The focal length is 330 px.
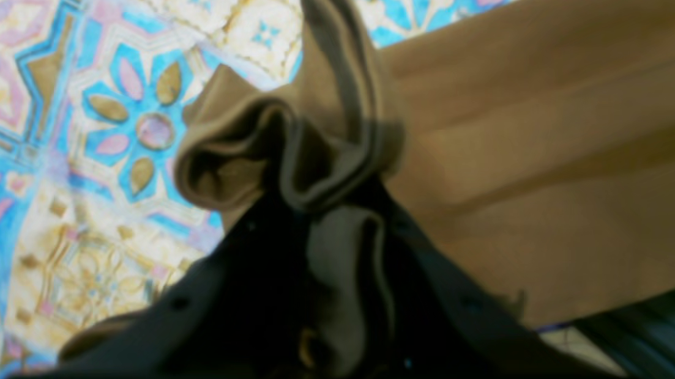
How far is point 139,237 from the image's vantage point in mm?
164

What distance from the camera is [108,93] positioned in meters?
0.15

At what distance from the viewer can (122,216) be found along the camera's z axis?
161 mm

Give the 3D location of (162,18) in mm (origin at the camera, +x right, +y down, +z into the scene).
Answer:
(-76, -74, 144)

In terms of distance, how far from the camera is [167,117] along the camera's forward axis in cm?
15.2

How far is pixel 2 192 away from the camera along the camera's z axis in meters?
0.16

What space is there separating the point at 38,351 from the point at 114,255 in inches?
3.01

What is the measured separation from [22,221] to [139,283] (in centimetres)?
6.4

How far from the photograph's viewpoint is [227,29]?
145mm

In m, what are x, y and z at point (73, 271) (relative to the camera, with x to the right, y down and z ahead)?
(-0.135, 0.042, 0.166)

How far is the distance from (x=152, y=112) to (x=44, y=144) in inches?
2.16

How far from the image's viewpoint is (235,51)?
0.15 meters

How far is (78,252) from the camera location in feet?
0.54

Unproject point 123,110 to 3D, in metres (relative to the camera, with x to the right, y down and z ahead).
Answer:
(-0.097, -0.036, 0.151)

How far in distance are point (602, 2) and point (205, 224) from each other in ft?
0.63

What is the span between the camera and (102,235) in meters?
0.16

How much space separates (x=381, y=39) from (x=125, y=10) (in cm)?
11.1
